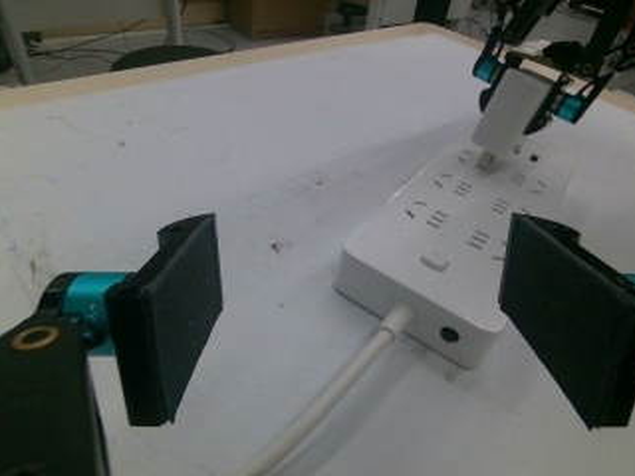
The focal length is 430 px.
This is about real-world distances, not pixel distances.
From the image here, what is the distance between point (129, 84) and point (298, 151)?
0.602 ft

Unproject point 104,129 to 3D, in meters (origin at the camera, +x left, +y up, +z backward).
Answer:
(0.165, 0.083, -0.334)

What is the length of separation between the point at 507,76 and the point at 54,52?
7.870ft

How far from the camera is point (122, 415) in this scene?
0.567 ft

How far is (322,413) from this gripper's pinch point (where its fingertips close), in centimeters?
9.0

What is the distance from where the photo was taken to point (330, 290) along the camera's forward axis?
0.237 m

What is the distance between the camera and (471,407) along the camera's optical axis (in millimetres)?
194

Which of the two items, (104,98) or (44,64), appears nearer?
(104,98)

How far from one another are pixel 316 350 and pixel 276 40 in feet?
9.358

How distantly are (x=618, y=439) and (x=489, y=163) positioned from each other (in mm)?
179

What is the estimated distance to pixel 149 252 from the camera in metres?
0.241

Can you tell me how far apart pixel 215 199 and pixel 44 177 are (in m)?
0.111

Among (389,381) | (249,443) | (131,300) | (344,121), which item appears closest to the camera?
(131,300)

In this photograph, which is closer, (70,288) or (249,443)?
(70,288)

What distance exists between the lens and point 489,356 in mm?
216

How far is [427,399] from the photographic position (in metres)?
0.194

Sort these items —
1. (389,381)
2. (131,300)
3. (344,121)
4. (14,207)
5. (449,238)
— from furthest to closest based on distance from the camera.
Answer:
(344,121) > (14,207) > (449,238) > (389,381) > (131,300)

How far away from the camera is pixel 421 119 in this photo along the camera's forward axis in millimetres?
414

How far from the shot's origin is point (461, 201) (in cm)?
26.4

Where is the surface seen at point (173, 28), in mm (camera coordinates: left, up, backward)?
(607, 884, -1818)

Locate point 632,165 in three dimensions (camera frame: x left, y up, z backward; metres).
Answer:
(-0.297, 0.068, -0.399)

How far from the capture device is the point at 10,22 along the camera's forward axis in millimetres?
1441

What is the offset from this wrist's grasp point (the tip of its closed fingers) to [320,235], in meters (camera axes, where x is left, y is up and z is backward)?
(0.009, 0.009, -0.157)

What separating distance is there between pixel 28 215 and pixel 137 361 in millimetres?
229

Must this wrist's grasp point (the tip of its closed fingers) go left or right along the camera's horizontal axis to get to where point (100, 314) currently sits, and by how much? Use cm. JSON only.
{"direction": "left", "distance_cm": 5.0}

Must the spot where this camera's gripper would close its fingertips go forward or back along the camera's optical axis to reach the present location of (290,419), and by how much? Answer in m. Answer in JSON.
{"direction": "forward", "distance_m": 0.067}

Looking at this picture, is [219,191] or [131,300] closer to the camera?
[131,300]
